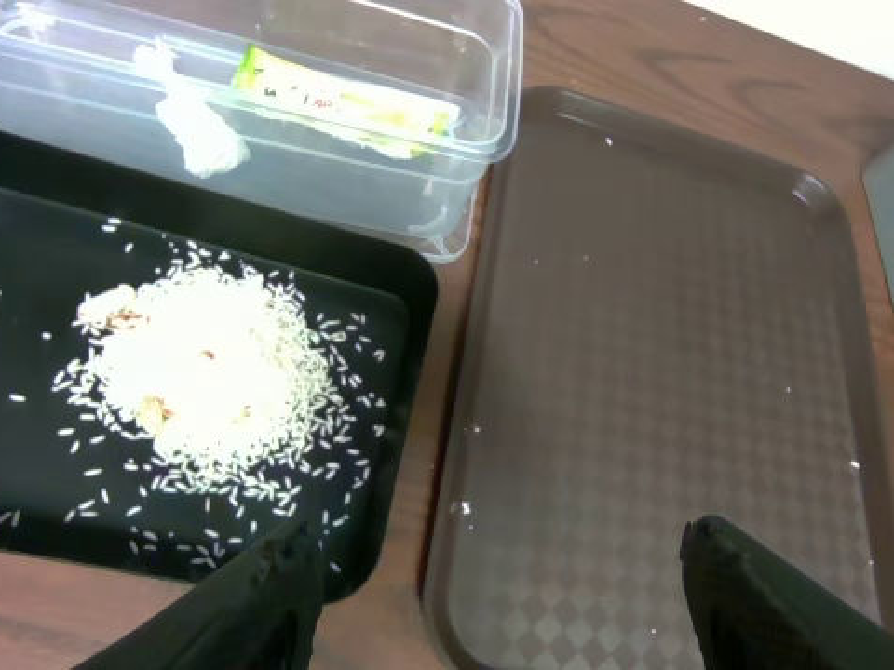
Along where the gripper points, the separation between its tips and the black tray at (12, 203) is 25.5 cm.
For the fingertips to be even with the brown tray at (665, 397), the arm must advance 26.6 cm.
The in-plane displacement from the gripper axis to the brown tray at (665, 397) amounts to 10.9 cm to the right and 13.7 cm down.
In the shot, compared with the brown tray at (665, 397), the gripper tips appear lower.
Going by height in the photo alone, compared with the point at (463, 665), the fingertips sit higher.
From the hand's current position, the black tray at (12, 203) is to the left.
